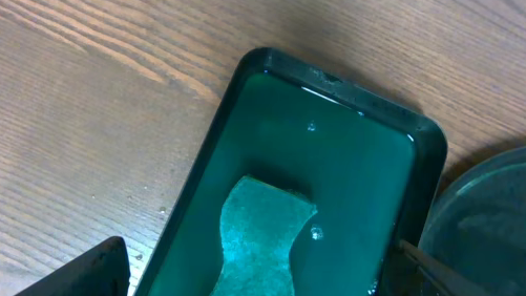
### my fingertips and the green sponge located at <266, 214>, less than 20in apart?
yes

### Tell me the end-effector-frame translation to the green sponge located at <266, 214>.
right by 0.3in, then down by 4.0in, then forward by 5.6in

